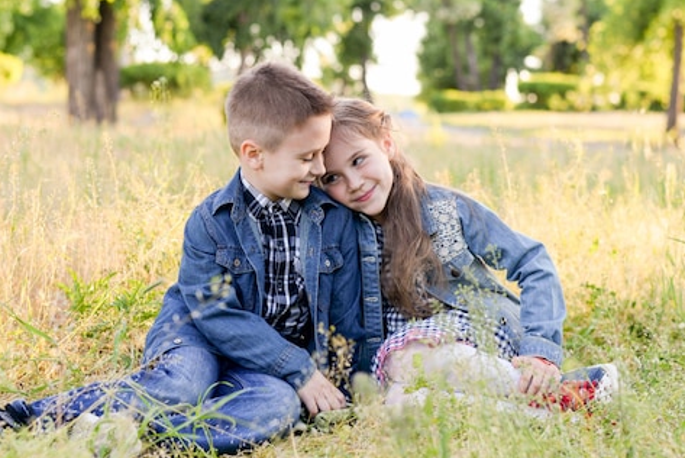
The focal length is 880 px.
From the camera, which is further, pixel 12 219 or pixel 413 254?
pixel 12 219

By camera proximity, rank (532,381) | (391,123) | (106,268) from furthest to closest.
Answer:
(106,268) > (391,123) > (532,381)

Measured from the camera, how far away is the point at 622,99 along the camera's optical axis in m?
26.4

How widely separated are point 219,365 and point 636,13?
41.0ft

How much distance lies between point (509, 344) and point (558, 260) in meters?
1.47

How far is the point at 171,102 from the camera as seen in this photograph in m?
12.8

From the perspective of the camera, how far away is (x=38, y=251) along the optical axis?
392 cm

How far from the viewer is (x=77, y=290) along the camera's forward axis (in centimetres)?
363

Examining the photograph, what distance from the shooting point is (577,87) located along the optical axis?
99.0ft

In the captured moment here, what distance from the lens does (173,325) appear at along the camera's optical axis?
3086 mm

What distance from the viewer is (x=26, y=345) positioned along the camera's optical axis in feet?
11.4

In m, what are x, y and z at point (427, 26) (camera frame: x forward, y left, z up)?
(42.20, -4.10, 9.69)

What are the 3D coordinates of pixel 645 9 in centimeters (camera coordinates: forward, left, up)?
(1377, -475, 344)

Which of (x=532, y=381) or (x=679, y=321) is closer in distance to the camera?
(x=532, y=381)

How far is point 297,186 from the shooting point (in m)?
3.00

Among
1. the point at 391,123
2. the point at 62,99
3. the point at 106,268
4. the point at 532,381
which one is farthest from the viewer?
the point at 62,99

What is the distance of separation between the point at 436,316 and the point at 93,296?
1508 millimetres

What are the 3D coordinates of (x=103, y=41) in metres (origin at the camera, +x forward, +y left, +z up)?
(11.31, 3.06, 2.41)

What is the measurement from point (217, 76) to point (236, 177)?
20819 millimetres

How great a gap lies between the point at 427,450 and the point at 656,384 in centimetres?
121

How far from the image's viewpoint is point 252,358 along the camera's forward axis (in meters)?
2.95

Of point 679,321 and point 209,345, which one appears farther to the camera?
point 679,321

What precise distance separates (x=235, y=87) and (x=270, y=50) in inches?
631
